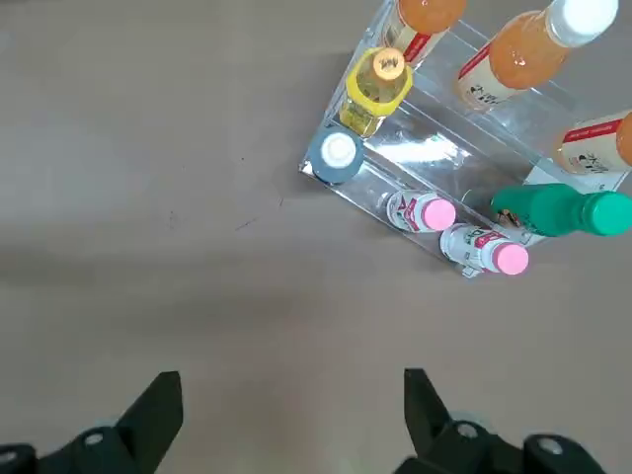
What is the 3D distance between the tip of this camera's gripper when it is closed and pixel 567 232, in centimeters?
40.2

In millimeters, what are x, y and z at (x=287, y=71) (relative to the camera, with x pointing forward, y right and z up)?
(634, -49, 278)

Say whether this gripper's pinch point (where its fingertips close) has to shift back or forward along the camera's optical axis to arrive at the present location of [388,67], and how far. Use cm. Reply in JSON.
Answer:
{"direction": "forward", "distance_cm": 18.4}

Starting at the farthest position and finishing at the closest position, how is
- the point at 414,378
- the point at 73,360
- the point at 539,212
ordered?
the point at 73,360 → the point at 539,212 → the point at 414,378

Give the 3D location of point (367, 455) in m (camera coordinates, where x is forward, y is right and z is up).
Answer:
(0.715, 0.095, -0.409)

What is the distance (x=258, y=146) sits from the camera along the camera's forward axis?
2.130 feet

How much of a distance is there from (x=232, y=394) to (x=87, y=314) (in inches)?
11.80

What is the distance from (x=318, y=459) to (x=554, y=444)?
0.731 metres

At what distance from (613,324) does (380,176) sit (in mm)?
502

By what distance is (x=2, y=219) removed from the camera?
66.5cm

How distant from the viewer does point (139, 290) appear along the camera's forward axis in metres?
0.679

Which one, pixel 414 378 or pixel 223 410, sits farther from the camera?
pixel 223 410

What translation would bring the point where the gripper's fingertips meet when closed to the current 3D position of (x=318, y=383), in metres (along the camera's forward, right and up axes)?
(0.543, 0.011, -0.211)

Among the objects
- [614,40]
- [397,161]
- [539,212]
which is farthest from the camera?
[614,40]

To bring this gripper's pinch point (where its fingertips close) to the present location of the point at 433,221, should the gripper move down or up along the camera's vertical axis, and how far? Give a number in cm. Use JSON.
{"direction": "up", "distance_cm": 7.5}

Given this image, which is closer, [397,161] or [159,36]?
[397,161]

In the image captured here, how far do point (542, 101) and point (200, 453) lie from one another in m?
0.795

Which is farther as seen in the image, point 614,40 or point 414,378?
point 614,40

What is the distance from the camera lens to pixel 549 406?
0.702 metres

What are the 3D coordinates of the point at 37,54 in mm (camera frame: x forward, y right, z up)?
(632, -466, 306)

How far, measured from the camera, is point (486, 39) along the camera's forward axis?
0.430 meters

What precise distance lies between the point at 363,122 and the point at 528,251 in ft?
1.315

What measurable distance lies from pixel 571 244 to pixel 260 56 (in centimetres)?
62.6

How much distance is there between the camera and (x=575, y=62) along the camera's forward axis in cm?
62.8

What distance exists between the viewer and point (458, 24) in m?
0.431

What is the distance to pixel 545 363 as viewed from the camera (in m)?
0.693

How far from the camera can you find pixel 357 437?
2.333 feet
